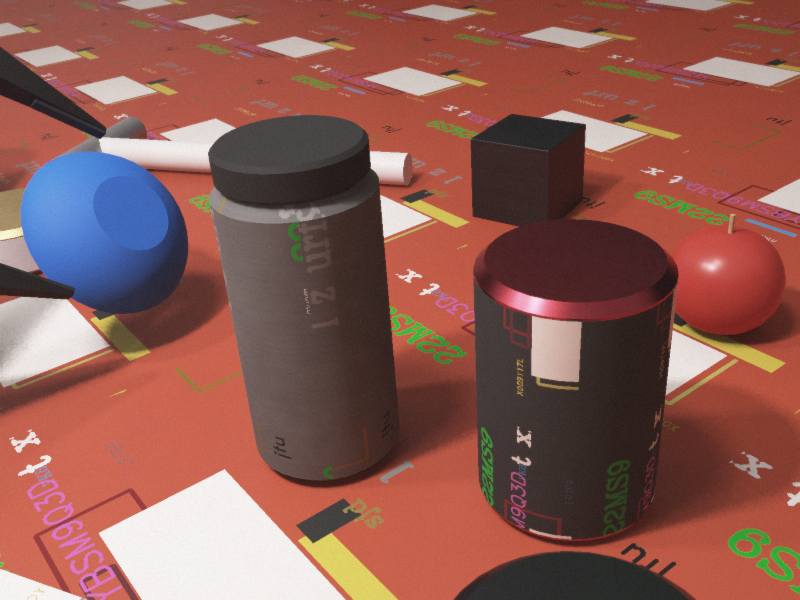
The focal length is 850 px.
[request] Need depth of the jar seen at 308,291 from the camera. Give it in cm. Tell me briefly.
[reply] It's 33 centimeters away.
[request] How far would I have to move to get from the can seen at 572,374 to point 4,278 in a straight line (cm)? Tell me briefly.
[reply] Around 27 centimeters.
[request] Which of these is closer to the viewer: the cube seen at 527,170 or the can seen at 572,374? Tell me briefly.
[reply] The can is closest.
